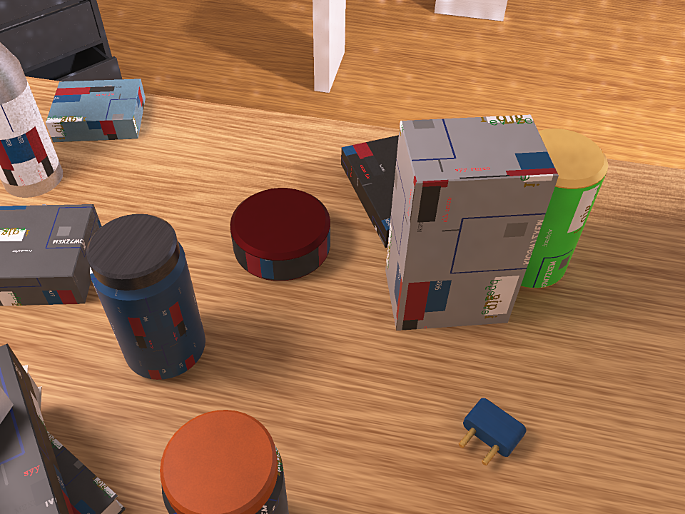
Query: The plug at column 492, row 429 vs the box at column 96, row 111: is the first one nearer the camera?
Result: Yep
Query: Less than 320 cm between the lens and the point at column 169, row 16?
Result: Yep
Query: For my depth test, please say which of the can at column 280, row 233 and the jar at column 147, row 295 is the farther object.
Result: can
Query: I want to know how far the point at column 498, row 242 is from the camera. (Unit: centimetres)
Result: 45.8
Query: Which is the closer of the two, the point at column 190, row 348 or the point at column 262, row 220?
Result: point at column 190, row 348
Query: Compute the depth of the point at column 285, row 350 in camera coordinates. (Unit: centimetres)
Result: 51.4
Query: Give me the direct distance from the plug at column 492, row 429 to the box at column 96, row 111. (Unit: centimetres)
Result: 48.9
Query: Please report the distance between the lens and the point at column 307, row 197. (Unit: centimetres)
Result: 57.7
